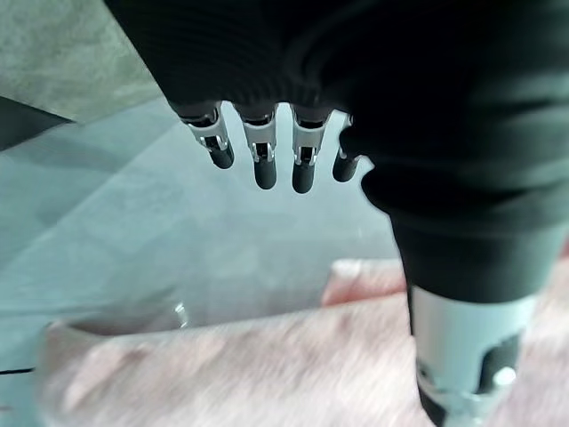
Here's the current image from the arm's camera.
nearer the camera? the spot at pixel (x=351, y=125) or the spot at pixel (x=171, y=202)
spot at pixel (x=351, y=125)
Estimate the distance from the camera to the spot at pixel (x=139, y=285). [centimetres] Roughly is fine. Number only.
29
Estimate the distance from the camera to the spot at pixel (x=309, y=127). [centimetres] Roughly is fine. Number only.
13
Tell me the distance from the viewpoint to the spot at pixel (x=279, y=337). [centimetres] Roughly is fine. Number only.
26
How far from the camera would you say the spot at pixel (x=296, y=334) is, in centimetres? Roughly is fine. Number only.
26
